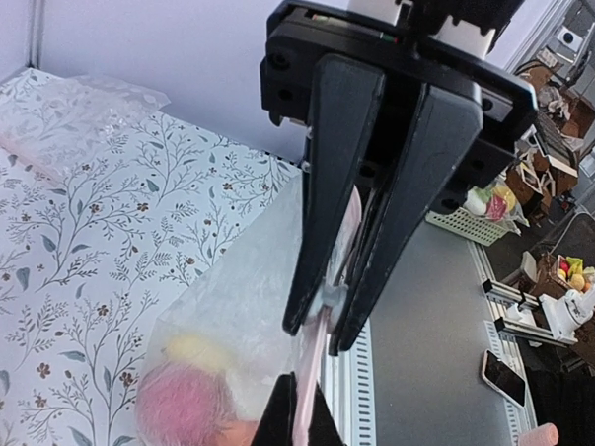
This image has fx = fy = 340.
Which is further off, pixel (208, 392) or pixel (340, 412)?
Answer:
pixel (340, 412)
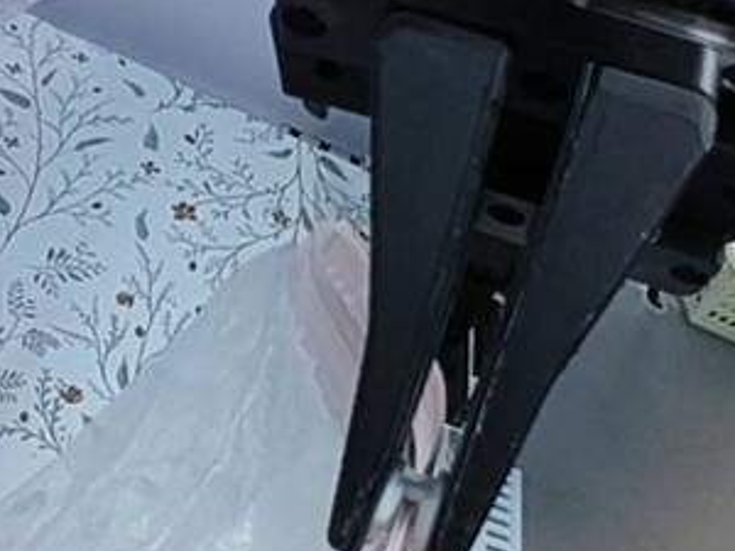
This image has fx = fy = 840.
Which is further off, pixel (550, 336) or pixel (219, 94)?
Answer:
pixel (219, 94)
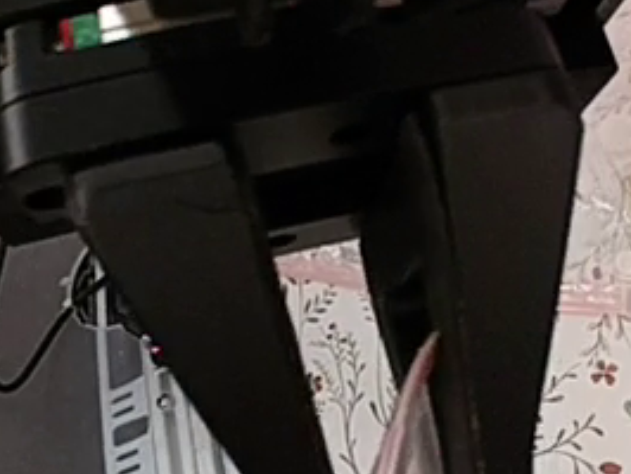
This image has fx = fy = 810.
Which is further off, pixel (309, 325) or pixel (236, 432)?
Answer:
pixel (309, 325)
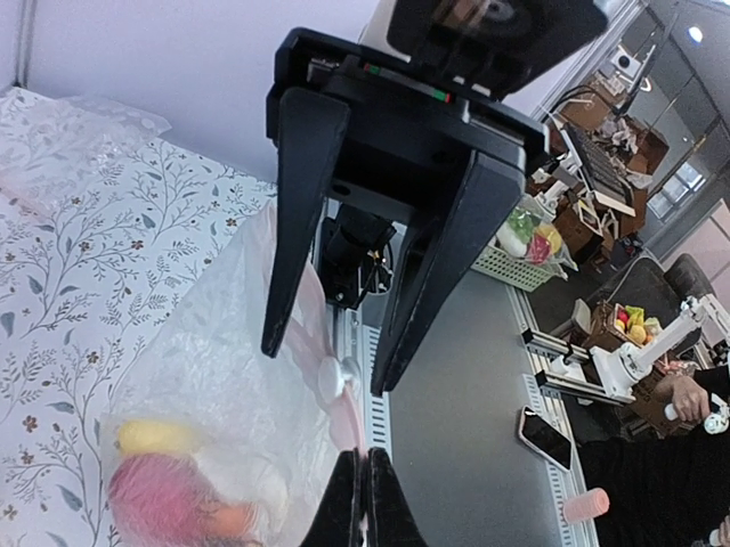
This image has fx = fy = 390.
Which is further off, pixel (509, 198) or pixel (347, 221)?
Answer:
pixel (347, 221)
